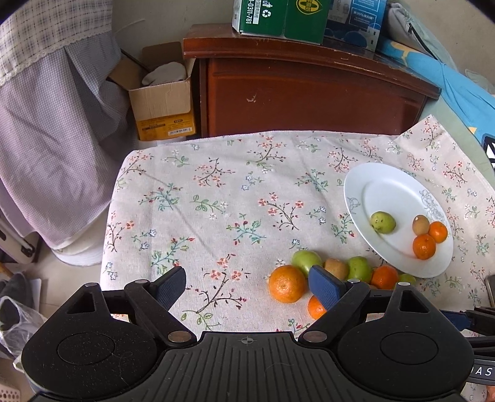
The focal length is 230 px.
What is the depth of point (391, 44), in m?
0.402
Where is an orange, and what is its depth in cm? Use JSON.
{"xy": [287, 284], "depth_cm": 19.1}
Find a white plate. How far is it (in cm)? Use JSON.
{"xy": [373, 187], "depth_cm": 31.3}
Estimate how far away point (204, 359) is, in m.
0.051
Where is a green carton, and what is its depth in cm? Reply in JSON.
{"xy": [296, 20], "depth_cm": 21.6}
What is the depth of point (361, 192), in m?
0.298
